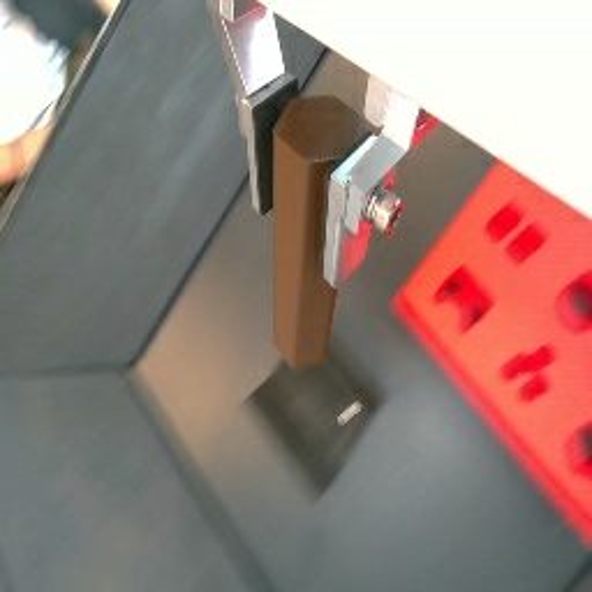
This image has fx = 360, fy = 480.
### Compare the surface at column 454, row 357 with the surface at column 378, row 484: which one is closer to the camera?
the surface at column 454, row 357

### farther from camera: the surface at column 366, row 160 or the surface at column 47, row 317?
the surface at column 47, row 317

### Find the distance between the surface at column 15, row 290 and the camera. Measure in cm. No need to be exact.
47 cm

